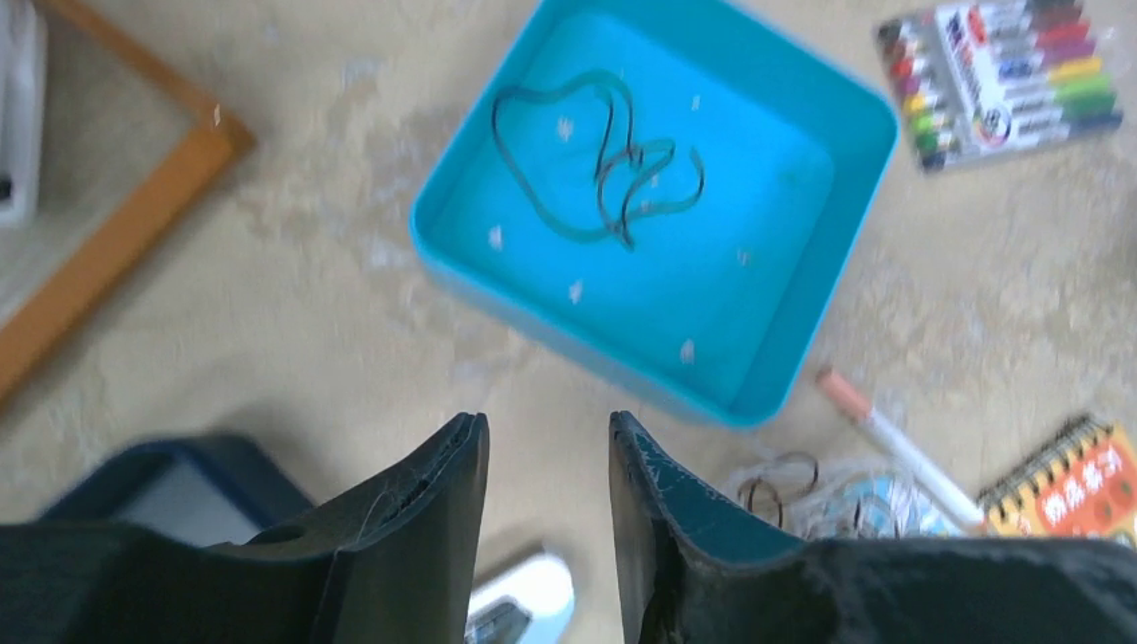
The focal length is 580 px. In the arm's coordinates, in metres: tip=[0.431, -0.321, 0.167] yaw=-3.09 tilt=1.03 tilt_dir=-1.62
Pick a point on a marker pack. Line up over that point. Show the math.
Marker pack: pixel (1000, 81)
Spot straight below the gripper: (514, 430)
Offset right in the image ≈ 0.291 m
Offset up in the image ≈ 0.211 m
Image right, in the arm's axes = (cos(yaw), sin(yaw)) = (cos(-3.09), sin(-3.09)) = (-0.999, -0.052)
Image up, in the arm's axes = (-sin(yaw), cos(yaw)) = (0.052, -0.999)
Move = offset right · image right + offset up · image up = 0.291 · (-0.999, -0.052) + 0.211 · (0.052, -0.999) = (-0.280, -0.226) m
Goal = tip + move = (0.431, -0.321) + (-0.280, -0.226) = (0.151, -0.547) m
Distance to move = √((-0.280)² + (-0.226)²) = 0.360 m
Already lined up (within 0.02 m)? 0.360 ≥ 0.02, so no
